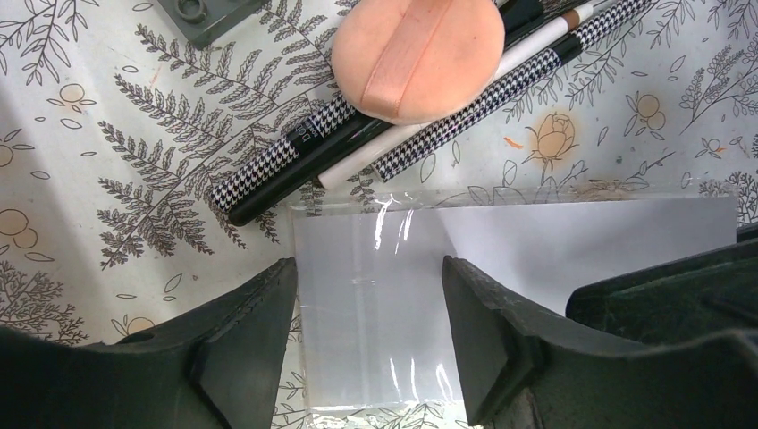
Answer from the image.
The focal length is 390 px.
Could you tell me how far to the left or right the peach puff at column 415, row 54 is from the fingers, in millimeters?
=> Right by 13 millimeters
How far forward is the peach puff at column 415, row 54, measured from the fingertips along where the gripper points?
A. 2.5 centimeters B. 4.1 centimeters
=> B. 4.1 centimeters
